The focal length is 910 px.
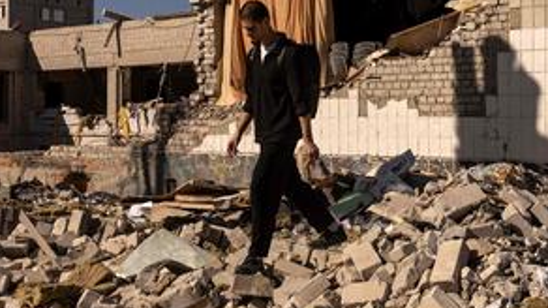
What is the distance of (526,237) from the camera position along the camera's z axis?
5.59 meters

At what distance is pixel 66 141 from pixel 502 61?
17514mm

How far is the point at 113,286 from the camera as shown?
582 centimetres

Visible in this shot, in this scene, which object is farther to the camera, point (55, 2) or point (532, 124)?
point (55, 2)

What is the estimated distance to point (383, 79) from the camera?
35.2 ft

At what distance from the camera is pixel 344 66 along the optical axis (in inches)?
453

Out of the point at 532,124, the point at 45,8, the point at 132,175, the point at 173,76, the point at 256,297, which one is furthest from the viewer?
the point at 45,8

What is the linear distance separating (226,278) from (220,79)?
24.0 ft

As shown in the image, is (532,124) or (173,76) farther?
(173,76)

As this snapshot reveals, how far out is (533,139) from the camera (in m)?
9.54

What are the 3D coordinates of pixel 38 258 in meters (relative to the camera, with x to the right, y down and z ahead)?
(-1.67, 0.74, 6.57)

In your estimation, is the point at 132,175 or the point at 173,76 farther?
the point at 173,76

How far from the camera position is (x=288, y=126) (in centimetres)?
592

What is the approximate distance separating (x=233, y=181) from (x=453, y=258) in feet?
23.5

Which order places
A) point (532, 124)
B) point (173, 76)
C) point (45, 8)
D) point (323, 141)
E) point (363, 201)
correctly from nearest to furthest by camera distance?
point (363, 201)
point (532, 124)
point (323, 141)
point (173, 76)
point (45, 8)

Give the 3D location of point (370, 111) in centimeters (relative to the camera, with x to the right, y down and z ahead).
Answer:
(116, -51, 1085)

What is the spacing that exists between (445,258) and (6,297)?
2780 mm

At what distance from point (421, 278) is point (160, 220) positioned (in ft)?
8.03

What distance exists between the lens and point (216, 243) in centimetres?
649

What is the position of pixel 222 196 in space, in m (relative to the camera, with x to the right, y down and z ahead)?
(-0.42, 0.34, 7.43)

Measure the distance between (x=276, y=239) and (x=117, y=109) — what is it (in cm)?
1686

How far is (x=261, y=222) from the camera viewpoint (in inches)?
231

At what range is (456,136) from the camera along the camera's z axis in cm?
1018
